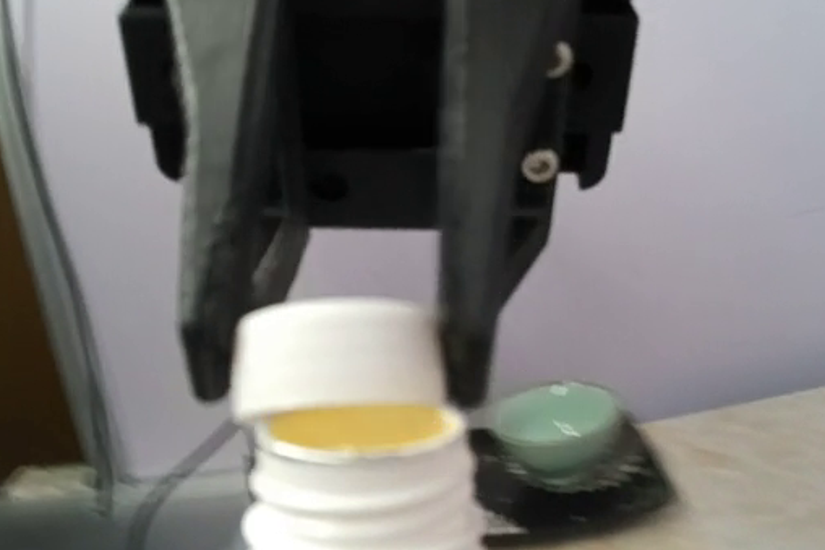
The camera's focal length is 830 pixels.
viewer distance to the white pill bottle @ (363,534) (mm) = 75
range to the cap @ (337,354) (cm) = 8.6
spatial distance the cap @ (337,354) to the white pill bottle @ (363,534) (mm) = 19
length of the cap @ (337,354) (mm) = 23
